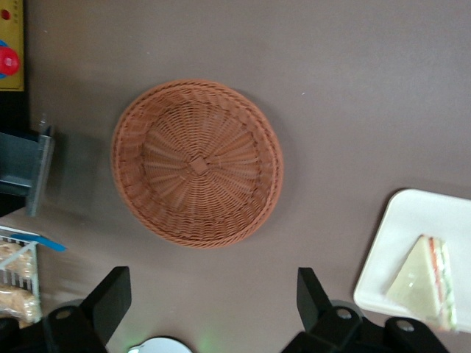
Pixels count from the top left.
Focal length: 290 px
[request] So is the round reddish-brown wicker basket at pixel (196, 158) left of the fingers, or right of them?
[reply] Left.
[request] In camera terms, does the TCP go up or down to point at the round reddish-brown wicker basket?
[reply] Up.
[request] Suppose you drive the end effector forward by 60 cm. Would you still come up short of the round reddish-brown wicker basket? Write 1 for yes and 0 for no.
[reply] 0
